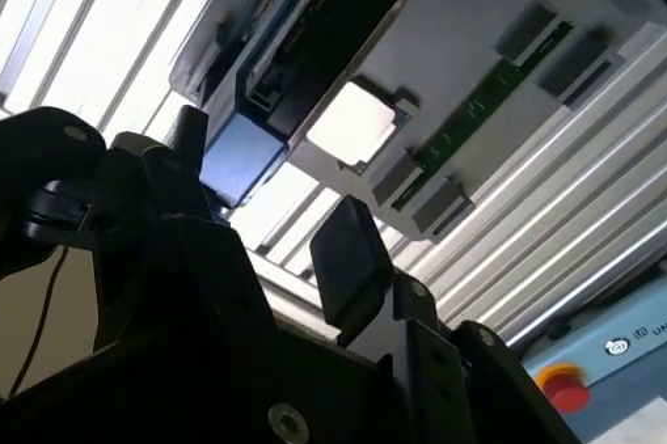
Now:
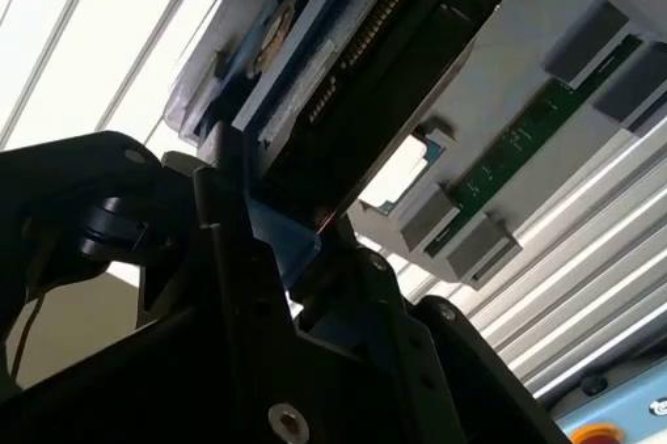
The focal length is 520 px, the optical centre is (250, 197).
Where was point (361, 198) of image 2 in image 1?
[335, 156]
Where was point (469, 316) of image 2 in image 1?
[439, 271]
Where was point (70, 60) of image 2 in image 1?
[91, 40]
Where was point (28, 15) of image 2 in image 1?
[56, 0]
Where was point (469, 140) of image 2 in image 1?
[433, 111]
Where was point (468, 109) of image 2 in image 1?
[431, 83]
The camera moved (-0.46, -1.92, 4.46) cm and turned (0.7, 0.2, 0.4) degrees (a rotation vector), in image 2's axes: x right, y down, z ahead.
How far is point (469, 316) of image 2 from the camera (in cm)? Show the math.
Match in image 1: (439, 271)
Lens distortion: small
With the camera's turn undone = (439, 271) rotated by (-0.7, -0.2, -0.4) degrees = (438, 276)
Parallax in y = 276 - 316 = -40 px
Pixels from centre = 276 - 197 = 79 px
Depth = (focal length * move down - pixels from centre * move ahead) / parallax = (520 * (-1.92) - 79 * 4.46) / (-40) = (-998.4 - 352.34) / (-40) = -1350.74 / (-40) = 33.8 cm
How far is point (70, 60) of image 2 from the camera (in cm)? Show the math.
Match in image 1: (91, 40)
Lens distortion: small
With the camera's turn undone = (91, 40) rotated by (-0.7, -0.2, -0.4) degrees = (89, 48)
Parallax in x = 89 - 70 = 19 px
Pixels from centre = 89 - 250 = -161 px
Depth = (focal length * move right - pixels from centre * move ahead) / parallax = (520 * (-0.46) - (-161) * 4.46) / 19 = (-239.2 - (-718.06)) / 19 = 478.86 / 19 = 25.2 cm
